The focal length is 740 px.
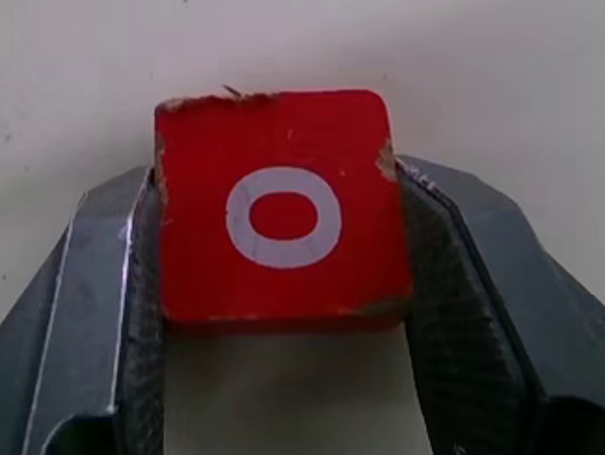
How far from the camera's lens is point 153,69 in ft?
0.381

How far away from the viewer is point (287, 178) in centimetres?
9.5

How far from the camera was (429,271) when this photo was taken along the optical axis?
8.5cm

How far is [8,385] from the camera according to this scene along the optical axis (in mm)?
62

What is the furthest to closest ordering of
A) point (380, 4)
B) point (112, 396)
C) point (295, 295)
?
1. point (380, 4)
2. point (295, 295)
3. point (112, 396)

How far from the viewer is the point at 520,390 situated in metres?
0.065

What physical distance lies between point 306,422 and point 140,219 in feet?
0.121

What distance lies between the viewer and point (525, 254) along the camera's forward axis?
0.075m

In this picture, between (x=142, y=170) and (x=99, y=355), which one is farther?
(x=142, y=170)

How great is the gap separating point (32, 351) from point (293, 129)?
0.048m

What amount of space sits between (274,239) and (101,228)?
23 mm

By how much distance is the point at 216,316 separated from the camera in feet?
0.288

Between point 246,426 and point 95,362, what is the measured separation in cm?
4.0

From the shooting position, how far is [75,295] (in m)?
0.069

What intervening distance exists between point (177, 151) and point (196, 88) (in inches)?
0.97

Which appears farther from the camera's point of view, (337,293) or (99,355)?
(337,293)

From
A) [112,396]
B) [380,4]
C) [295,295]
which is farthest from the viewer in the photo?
[380,4]

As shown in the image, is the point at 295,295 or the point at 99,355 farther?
the point at 295,295

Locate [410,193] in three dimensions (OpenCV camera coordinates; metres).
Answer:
(0.013, -0.004, 0.093)

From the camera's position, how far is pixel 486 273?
73 millimetres

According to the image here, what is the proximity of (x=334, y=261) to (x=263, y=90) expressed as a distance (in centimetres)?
3.8

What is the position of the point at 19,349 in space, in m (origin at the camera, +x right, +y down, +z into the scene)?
(-0.025, 0.011, 0.065)

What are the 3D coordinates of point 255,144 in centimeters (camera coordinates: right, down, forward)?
(-0.6, -1.1, 9.7)
